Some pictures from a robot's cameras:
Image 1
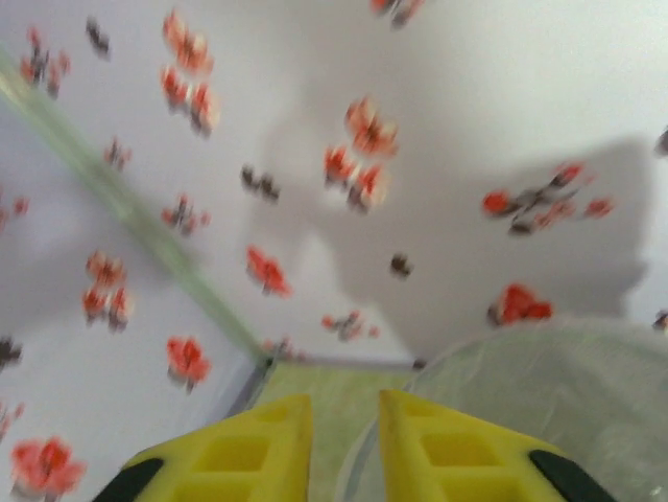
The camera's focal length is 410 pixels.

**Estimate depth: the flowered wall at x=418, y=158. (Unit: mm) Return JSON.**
{"estimate_mm": 450}

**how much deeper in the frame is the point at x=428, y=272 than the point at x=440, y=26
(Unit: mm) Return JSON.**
{"estimate_mm": 206}

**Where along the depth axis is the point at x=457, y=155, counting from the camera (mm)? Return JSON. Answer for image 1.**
{"estimate_mm": 427}

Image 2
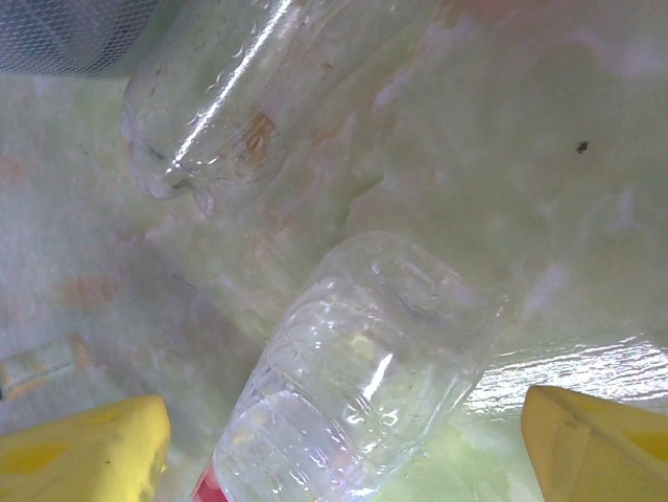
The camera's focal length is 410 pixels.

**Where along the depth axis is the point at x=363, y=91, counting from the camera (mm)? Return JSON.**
{"estimate_mm": 154}

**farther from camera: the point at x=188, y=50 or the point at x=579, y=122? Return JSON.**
{"estimate": "point at x=188, y=50"}

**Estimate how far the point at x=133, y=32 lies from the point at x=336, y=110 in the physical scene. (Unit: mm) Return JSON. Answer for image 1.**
{"estimate_mm": 275}

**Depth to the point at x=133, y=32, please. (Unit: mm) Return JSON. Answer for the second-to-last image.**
{"estimate_mm": 493}

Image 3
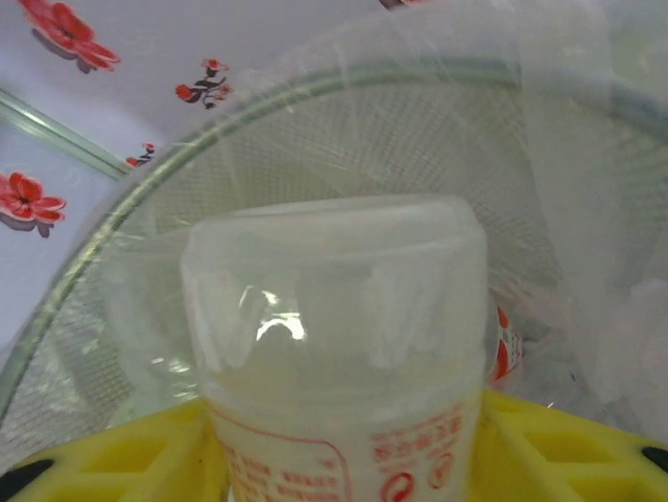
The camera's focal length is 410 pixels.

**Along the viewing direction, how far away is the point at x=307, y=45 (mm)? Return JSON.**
{"estimate_mm": 469}

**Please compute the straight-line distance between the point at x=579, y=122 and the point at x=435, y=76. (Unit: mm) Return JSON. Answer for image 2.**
{"estimate_mm": 48}

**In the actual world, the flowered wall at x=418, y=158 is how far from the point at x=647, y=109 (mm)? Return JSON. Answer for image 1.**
{"estimate_mm": 205}

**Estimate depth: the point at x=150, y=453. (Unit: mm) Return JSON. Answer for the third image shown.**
{"estimate_mm": 71}

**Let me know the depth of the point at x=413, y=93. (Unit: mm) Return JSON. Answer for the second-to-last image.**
{"estimate_mm": 144}

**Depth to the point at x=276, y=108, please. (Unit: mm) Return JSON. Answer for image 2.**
{"estimate_mm": 176}

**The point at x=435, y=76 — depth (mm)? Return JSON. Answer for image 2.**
{"estimate_mm": 139}

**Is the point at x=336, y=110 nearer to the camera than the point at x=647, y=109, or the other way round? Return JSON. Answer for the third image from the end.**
{"estimate": "point at x=647, y=109"}

